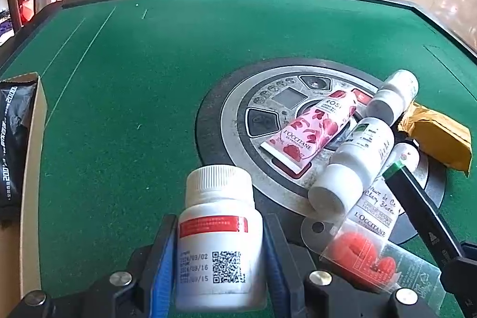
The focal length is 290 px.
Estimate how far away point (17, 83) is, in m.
0.202
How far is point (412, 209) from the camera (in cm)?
11.8
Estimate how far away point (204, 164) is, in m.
0.207
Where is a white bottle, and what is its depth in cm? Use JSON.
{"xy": [220, 259], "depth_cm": 9.1}
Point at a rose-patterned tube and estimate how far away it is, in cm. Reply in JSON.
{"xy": [306, 135], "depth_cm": 21.2}
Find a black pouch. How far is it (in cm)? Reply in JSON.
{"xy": [2, 107], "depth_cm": 18.2}
